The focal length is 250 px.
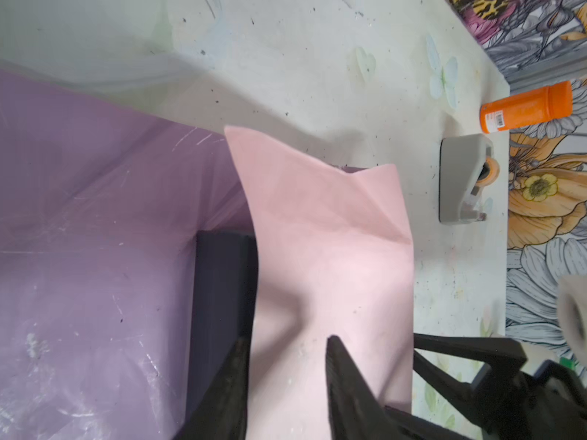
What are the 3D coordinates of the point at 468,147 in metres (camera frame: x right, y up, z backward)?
(0.239, 0.094, -0.341)

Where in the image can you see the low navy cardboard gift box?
(222,290)

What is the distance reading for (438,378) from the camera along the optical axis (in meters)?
0.19

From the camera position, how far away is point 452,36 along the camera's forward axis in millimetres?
391

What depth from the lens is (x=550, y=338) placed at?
0.56m

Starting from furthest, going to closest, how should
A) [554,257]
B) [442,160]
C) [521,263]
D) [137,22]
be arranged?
[521,263] → [554,257] → [442,160] → [137,22]

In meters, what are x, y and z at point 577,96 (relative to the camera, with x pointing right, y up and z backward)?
(0.616, 0.250, -0.543)

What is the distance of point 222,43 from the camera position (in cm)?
16.9

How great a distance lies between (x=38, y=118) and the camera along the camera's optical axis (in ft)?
0.38

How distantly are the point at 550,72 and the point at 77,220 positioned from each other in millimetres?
871

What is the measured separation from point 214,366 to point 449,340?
16.3 cm

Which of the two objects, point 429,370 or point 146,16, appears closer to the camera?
point 146,16

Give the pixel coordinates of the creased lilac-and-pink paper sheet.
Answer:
(325, 235)

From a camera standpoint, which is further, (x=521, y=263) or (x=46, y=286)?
(x=521, y=263)

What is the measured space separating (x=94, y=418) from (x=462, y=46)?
2.005 ft

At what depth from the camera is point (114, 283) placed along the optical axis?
0.444 ft

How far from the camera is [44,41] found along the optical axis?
116 millimetres

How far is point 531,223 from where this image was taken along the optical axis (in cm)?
59.3

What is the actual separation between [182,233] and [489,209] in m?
0.57
